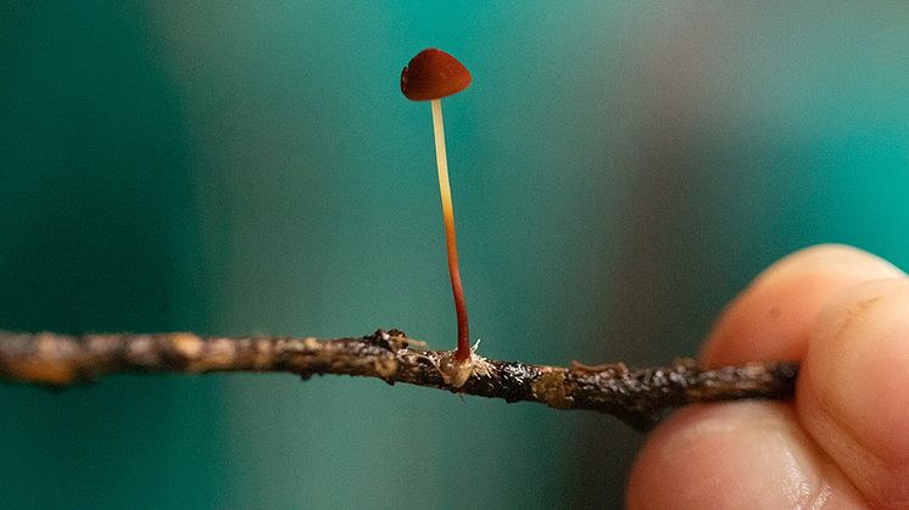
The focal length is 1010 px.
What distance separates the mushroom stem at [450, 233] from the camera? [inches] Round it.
4 inches

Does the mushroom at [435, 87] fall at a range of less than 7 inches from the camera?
yep

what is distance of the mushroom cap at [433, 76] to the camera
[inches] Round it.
4 inches

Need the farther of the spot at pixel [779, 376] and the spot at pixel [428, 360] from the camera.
the spot at pixel [779, 376]

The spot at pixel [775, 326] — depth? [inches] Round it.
5 inches

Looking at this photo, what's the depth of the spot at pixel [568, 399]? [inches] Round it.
4 inches

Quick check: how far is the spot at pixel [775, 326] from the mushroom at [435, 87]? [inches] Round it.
3 inches

